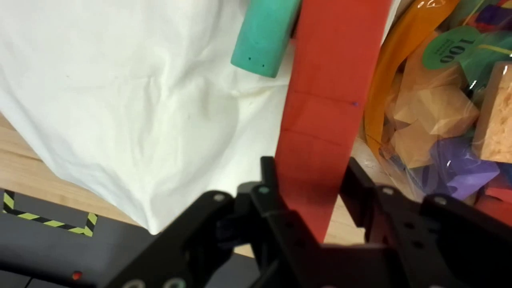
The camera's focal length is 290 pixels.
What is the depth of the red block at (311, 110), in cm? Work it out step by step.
True span ≈ 3.7 cm
Endpoints: (285, 104), (360, 122)
Span in the image = √((360 - 285)² + (122 - 104)²) = 77 px
Distance from the camera = focal length · true span / span in the image = 290 · 3.7 / 77 = 13.9 cm
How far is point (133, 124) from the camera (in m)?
0.284
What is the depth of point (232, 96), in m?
0.298
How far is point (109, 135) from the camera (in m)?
0.286
